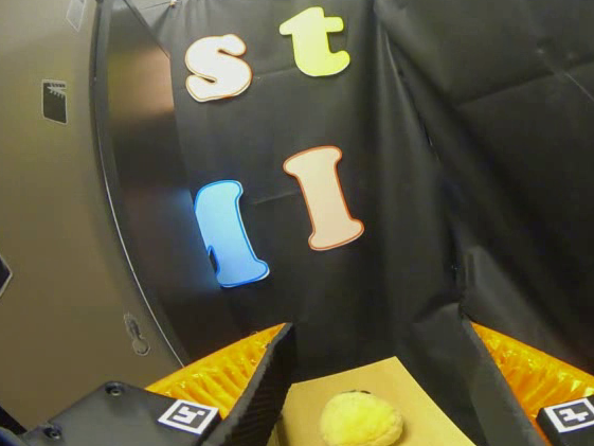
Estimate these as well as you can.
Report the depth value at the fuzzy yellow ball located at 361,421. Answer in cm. 53.7 cm
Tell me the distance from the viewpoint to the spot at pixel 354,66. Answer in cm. 89.2 cm
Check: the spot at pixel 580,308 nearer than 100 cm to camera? yes
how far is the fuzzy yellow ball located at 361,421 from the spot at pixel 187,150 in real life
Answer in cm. 81.9 cm
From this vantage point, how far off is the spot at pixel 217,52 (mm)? 837 mm
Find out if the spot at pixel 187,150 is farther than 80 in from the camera no
